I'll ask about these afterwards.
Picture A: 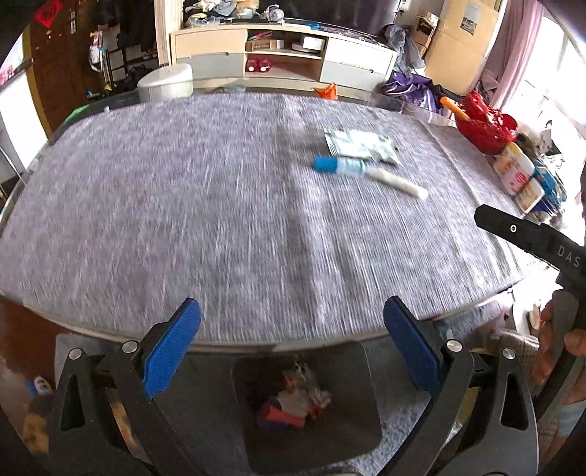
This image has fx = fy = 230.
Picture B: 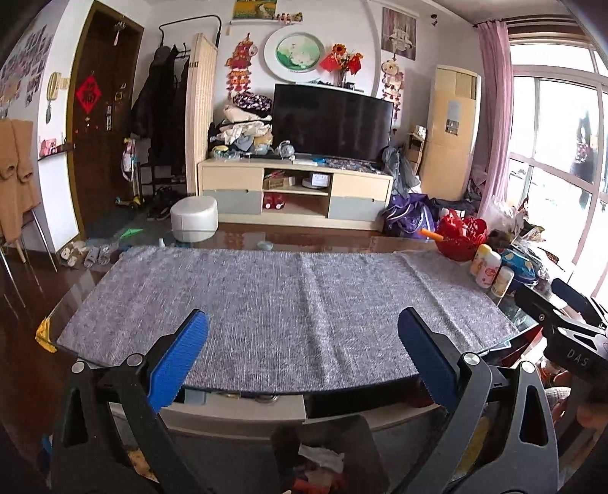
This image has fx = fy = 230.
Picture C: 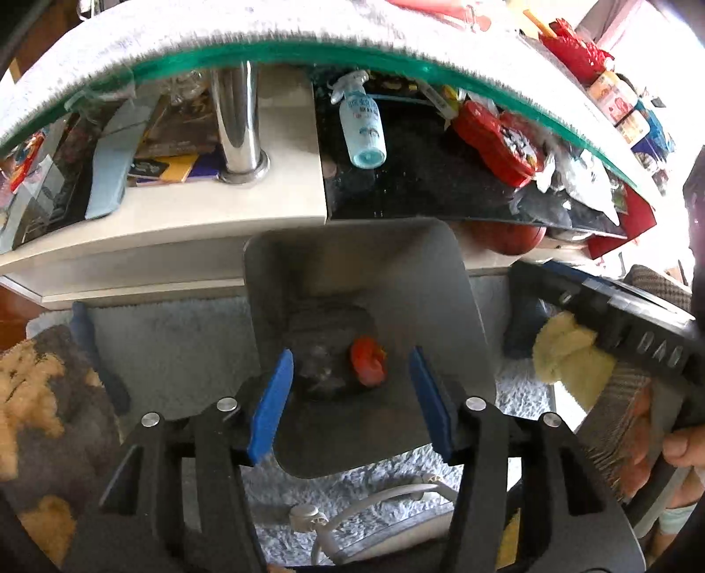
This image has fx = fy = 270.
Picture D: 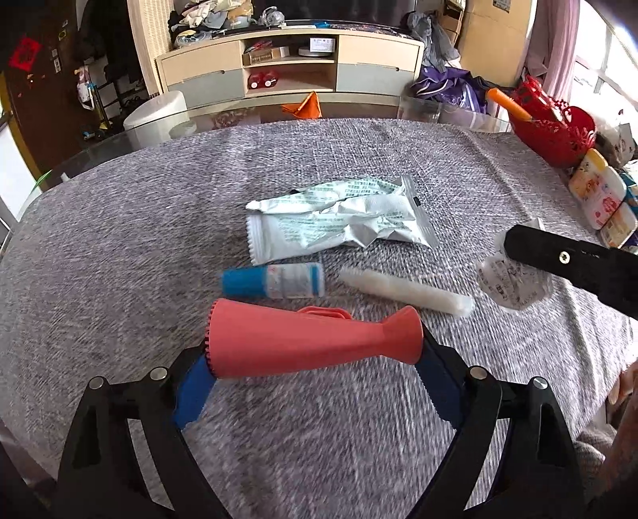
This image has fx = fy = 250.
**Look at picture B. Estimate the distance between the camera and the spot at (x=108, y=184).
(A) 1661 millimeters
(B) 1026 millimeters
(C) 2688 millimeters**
A

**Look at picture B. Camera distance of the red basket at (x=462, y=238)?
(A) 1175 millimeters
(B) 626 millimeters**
B

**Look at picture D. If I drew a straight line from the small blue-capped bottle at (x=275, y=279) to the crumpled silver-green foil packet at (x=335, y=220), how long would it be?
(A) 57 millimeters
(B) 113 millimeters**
A

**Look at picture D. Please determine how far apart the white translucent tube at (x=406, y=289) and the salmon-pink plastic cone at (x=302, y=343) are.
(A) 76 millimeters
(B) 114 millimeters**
A

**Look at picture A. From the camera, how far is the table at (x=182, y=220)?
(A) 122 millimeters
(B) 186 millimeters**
B

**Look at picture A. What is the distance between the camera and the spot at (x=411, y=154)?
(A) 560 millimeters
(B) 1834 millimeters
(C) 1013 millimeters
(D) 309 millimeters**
D

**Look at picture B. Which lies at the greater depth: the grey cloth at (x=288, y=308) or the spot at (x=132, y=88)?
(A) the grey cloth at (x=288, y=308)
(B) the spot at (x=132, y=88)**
B

